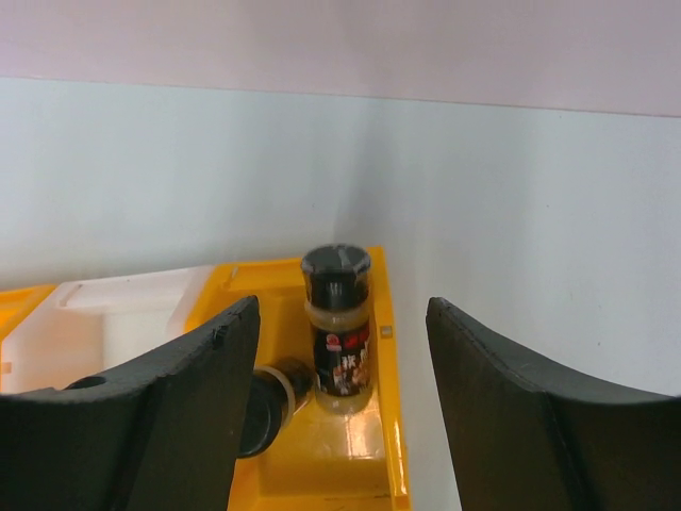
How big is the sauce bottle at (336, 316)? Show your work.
True size ≈ 9.3 cm
Opposite edges: (335, 245), (338, 413)
Size in pixels = sqrt((338 - 335)^2 + (413 - 245)^2) = 168 px
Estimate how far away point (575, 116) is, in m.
0.309
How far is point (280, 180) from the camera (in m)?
0.332
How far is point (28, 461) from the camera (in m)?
0.048
